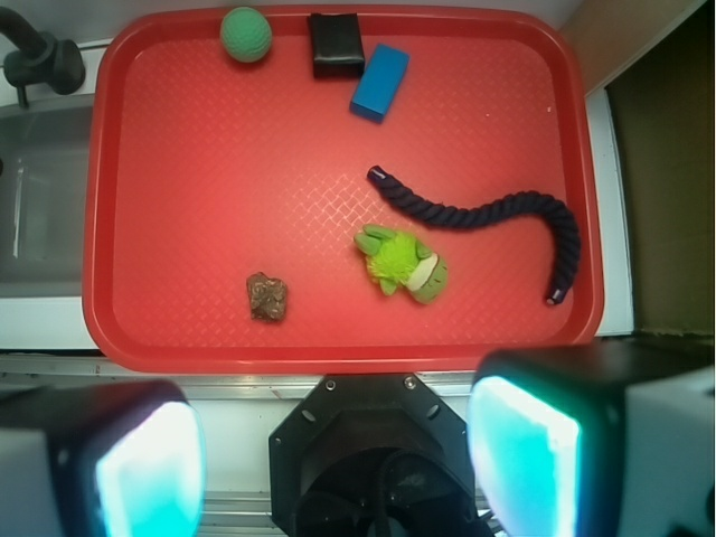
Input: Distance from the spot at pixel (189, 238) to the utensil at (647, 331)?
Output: This image doesn't seem to have a utensil in it.
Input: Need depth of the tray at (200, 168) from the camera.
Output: around 29.6 centimeters
